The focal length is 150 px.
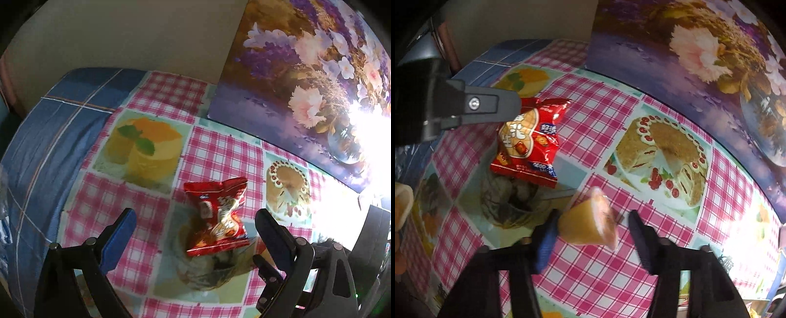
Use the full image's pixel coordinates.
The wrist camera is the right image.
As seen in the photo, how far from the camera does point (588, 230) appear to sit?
0.095 m

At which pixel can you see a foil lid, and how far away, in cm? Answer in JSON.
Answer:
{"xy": [604, 220], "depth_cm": 10.0}

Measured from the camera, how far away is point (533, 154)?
11.6 centimetres

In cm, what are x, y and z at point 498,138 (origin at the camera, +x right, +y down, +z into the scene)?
(-8.3, -2.9, 11.0)

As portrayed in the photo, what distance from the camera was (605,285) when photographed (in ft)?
0.337

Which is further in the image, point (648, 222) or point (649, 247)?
point (648, 222)

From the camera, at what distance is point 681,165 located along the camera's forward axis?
14.6 cm

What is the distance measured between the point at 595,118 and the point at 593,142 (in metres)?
0.034

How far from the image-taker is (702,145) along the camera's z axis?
157 millimetres

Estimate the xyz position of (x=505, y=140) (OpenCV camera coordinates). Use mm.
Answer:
(-73, -26, 107)

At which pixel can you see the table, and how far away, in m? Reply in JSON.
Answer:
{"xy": [610, 274], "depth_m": 0.107}

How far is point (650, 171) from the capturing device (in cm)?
14.2

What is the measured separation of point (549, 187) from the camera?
13.4 centimetres

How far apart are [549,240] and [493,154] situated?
0.121 m

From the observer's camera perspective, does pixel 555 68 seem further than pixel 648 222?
Yes

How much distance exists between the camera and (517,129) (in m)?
0.107

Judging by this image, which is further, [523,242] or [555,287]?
[555,287]

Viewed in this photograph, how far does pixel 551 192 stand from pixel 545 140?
47 mm

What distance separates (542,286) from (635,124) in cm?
19.3
